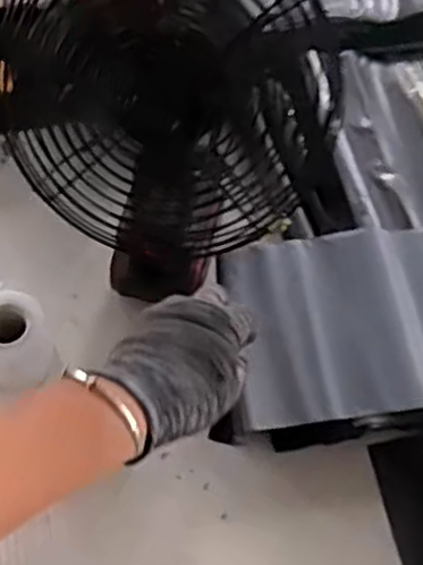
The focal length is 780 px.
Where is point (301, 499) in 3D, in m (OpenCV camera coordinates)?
(0.065, 0.161, 0.581)

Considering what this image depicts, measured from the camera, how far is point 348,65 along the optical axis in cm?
75.2

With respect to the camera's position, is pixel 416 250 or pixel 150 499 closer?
pixel 150 499

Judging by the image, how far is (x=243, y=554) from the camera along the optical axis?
557 millimetres

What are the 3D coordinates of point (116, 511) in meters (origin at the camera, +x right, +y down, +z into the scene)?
(-0.070, 0.168, 0.565)

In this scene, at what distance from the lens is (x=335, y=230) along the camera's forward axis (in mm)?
662

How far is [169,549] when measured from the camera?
551 millimetres

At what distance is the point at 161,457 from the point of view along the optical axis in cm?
58.4

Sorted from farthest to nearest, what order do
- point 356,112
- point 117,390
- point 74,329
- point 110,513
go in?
point 356,112 → point 74,329 → point 110,513 → point 117,390

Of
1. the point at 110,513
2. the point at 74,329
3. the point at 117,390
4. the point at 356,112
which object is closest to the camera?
the point at 117,390

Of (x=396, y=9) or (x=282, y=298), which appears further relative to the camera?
(x=396, y=9)

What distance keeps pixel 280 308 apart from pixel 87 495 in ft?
0.672

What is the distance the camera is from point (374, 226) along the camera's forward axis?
65.9cm

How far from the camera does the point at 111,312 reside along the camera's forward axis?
0.639 metres

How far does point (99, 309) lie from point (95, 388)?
0.699 feet

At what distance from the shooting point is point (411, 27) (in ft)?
2.555

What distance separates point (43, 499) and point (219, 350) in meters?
0.143

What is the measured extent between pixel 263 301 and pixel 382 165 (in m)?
0.179

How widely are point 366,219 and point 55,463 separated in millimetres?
358

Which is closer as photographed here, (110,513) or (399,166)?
(110,513)

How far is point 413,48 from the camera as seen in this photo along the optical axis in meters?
0.771

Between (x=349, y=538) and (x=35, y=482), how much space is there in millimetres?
262

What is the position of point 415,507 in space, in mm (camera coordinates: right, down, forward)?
(146, 163, 576)
